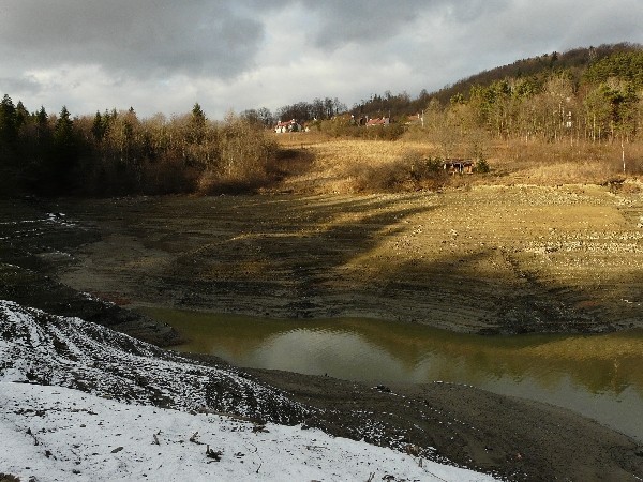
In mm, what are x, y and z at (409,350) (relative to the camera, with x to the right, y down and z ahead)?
(3989, 4957, 24469)

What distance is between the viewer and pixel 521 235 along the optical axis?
124ft

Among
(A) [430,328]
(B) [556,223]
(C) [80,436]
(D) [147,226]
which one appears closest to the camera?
(C) [80,436]

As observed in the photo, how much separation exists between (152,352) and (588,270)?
24221 mm

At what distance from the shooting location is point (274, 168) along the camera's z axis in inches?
2995

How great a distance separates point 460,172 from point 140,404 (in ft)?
184

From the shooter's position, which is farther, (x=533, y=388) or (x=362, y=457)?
(x=533, y=388)

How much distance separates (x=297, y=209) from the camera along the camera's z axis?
52.7m

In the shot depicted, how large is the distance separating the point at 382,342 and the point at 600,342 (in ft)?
31.9

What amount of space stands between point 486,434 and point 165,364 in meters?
10.0

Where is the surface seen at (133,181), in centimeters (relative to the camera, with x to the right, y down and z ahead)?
(-2473, -782, 7131)

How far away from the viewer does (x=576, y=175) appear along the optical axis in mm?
57312

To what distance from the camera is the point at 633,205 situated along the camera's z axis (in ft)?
145

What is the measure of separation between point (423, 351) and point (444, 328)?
2626 millimetres

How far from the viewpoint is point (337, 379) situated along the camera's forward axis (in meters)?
20.2

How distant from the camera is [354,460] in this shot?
36.1ft

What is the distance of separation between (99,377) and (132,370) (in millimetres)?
1332

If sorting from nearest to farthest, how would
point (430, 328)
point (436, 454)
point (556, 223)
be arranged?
point (436, 454), point (430, 328), point (556, 223)

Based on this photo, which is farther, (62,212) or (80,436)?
(62,212)

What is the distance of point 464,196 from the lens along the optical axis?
5303 centimetres

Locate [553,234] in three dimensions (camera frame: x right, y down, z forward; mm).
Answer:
(16125, -484, 37688)

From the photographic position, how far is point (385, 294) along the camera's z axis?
30.1 m
